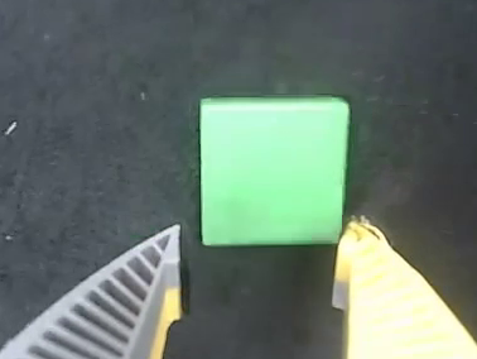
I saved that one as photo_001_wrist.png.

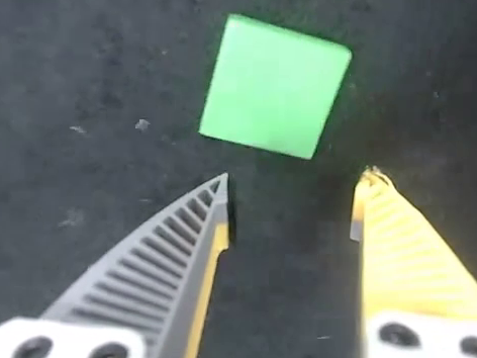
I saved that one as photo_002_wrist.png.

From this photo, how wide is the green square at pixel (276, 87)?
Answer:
1.4 inches
